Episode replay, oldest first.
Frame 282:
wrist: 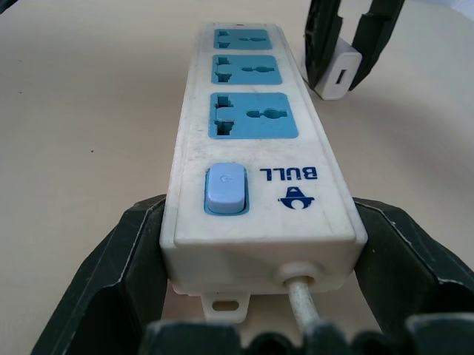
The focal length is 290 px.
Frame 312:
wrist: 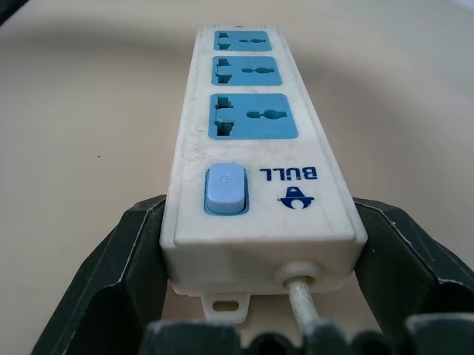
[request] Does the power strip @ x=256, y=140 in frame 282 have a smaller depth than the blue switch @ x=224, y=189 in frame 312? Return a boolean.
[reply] false
